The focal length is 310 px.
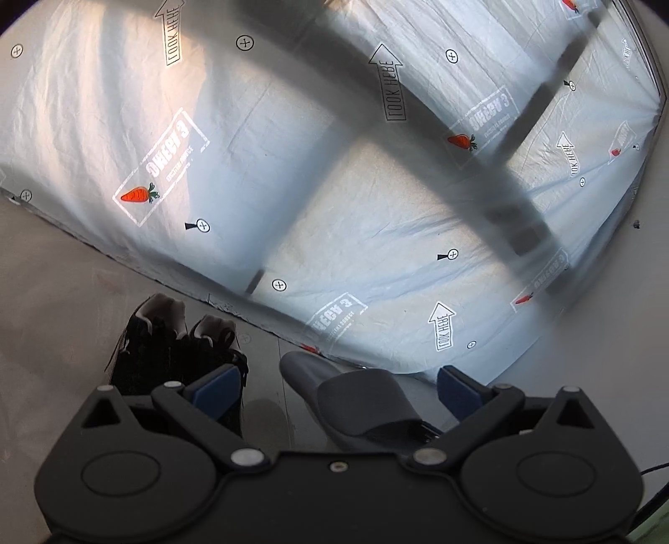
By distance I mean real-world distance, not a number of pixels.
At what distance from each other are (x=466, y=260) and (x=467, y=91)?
37.1cm

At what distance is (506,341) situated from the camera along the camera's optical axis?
2.806 feet

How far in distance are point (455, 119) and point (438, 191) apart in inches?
5.90

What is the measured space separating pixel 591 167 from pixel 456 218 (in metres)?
0.509

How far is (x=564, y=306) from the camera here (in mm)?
823

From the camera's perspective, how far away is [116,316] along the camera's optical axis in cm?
36.7

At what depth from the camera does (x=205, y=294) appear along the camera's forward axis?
21.79 inches

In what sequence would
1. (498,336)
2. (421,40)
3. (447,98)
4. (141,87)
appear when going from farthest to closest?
(498,336) → (447,98) → (421,40) → (141,87)

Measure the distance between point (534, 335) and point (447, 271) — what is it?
462 millimetres

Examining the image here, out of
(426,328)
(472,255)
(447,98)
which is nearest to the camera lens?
(447,98)

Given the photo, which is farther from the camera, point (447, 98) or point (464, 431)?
point (447, 98)

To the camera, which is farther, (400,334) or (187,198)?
(400,334)

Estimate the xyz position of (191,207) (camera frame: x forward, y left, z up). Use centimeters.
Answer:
(49.2, 26.3, 14.5)

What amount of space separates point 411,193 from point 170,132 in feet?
1.451

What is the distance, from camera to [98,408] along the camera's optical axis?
0.069 metres

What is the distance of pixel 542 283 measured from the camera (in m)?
0.740

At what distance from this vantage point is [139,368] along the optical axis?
26.5cm

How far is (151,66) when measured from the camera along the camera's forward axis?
340 millimetres

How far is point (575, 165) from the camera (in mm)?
603

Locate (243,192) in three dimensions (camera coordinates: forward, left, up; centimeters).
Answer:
(49.0, 16.3, 16.3)

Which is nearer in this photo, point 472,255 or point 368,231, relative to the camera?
point 368,231

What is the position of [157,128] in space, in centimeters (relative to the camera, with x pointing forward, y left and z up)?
(40.3, 30.4, 26.8)

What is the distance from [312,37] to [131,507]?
0.557 meters
